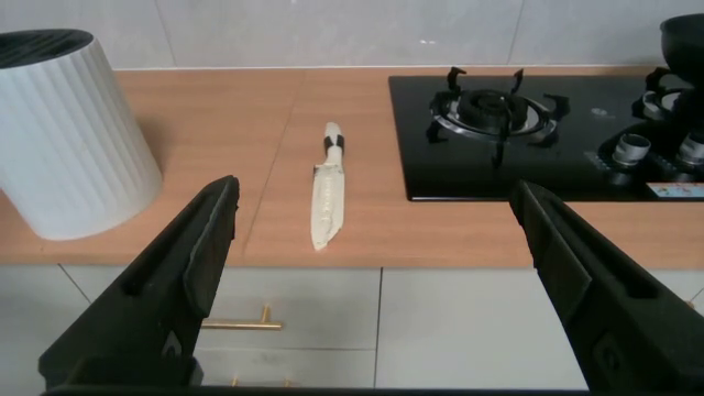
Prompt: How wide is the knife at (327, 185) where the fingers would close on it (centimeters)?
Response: 4.3 cm

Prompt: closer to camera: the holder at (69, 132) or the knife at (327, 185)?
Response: the holder

